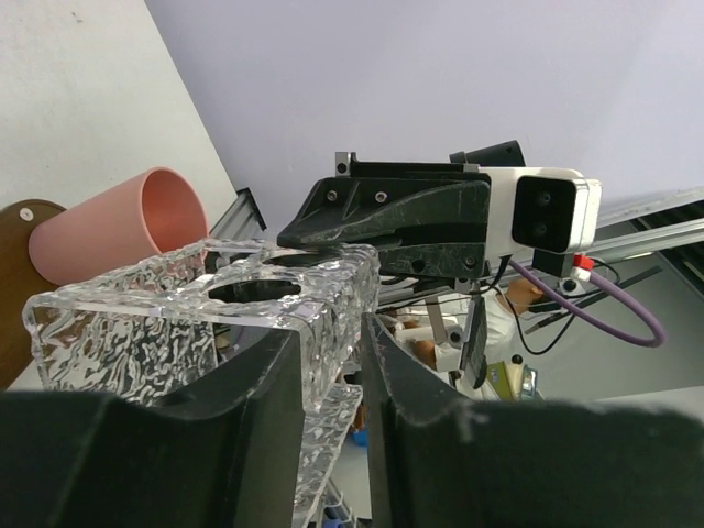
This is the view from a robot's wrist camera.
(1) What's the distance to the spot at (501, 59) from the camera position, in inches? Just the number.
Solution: 27.0
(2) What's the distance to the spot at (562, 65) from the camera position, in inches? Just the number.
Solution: 26.8
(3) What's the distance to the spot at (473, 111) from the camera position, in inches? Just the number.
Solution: 28.9
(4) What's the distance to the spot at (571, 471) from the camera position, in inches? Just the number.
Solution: 1.2
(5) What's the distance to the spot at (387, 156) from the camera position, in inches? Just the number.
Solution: 31.2
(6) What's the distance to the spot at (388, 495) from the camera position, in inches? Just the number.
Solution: 1.2
